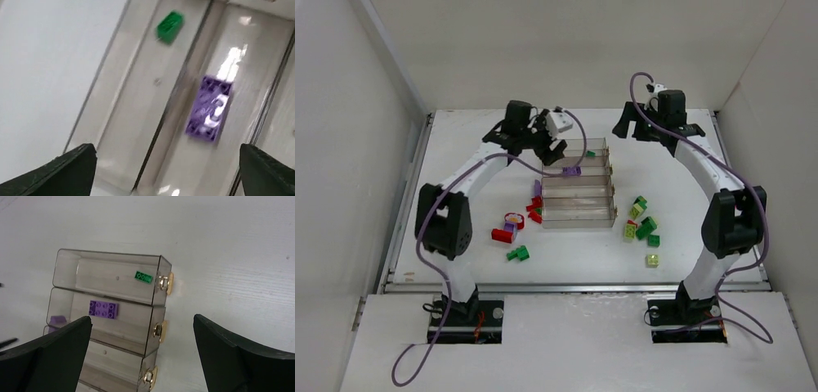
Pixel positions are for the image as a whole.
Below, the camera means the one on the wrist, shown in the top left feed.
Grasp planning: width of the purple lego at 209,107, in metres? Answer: 0.033 m
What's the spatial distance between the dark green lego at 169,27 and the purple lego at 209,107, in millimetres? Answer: 103 mm
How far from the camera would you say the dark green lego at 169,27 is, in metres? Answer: 0.331 m
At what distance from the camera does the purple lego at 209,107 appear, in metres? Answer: 0.301 m
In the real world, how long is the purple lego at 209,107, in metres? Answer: 0.063 m
